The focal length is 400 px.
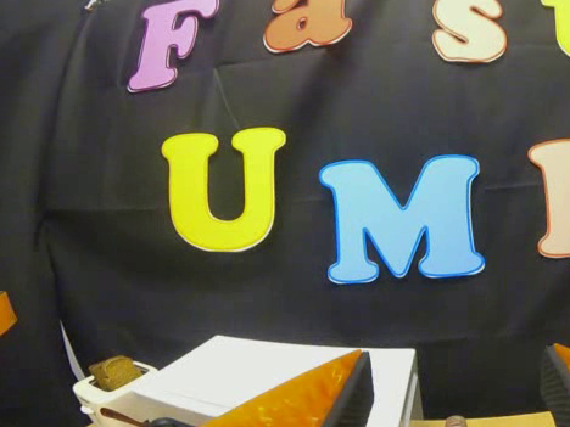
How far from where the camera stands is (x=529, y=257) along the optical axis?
73.5 cm

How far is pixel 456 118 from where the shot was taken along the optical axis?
789 mm

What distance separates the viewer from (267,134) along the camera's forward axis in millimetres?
933

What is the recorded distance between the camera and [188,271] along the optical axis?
39.37 inches

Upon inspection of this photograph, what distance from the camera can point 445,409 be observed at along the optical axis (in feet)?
2.665

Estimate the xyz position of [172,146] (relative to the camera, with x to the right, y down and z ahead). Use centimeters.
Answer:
(-31.3, -18.7, 100.7)

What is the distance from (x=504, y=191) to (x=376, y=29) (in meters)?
0.550

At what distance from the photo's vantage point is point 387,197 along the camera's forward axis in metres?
0.845

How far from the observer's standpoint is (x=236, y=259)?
966mm

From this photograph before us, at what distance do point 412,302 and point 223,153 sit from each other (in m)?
0.605

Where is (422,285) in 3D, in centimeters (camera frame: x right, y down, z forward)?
(29.9, 18.7, 82.6)

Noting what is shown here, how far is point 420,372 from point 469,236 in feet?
1.306

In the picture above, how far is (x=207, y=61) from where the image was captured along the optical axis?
0.988m

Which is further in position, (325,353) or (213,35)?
(213,35)

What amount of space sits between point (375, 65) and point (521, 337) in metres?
0.818

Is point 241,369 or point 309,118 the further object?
point 309,118

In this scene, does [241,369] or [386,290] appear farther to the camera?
[386,290]

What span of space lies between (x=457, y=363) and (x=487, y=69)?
0.805 m

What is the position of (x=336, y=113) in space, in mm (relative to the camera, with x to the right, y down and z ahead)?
(112, -261, 880)

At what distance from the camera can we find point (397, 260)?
84.4 centimetres

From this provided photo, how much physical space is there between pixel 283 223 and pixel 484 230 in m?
0.463
